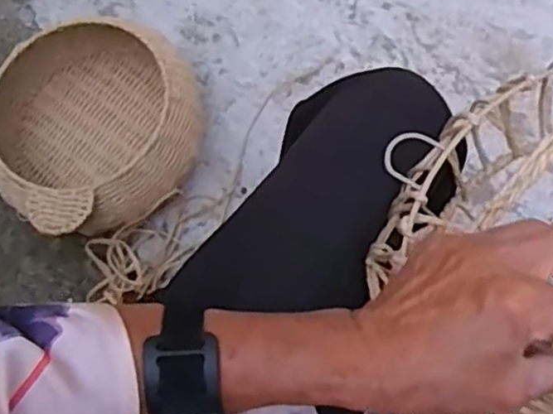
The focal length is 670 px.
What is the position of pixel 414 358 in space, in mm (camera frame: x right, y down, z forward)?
(62, 68, 320)

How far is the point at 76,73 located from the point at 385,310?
0.78 metres

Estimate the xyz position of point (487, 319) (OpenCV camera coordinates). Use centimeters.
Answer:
(9.4, 4.9, 31.7)

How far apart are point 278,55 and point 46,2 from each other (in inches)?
15.75

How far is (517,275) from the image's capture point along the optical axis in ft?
1.04

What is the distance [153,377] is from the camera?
0.32m

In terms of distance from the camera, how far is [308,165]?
45.8 centimetres

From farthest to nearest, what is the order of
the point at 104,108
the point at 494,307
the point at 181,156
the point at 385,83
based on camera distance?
1. the point at 104,108
2. the point at 181,156
3. the point at 385,83
4. the point at 494,307

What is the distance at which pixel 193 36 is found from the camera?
3.398ft

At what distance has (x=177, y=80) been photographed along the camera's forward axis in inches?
33.63

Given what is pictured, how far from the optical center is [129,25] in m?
0.87

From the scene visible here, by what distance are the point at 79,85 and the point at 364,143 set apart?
0.66 m

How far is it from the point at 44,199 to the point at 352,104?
1.580 feet

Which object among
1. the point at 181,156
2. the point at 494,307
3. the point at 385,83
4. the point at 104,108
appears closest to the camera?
the point at 494,307

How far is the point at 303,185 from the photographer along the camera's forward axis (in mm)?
453

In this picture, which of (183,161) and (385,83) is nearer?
(385,83)

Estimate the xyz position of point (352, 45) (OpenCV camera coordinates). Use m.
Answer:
(0.119, -0.257, 1.053)

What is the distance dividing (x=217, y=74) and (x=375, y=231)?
2.061 feet

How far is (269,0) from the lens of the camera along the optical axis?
1.07 metres

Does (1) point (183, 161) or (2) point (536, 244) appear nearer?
(2) point (536, 244)

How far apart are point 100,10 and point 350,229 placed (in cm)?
76.7

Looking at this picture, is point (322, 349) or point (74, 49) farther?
point (74, 49)

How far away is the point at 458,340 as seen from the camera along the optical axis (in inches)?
12.56
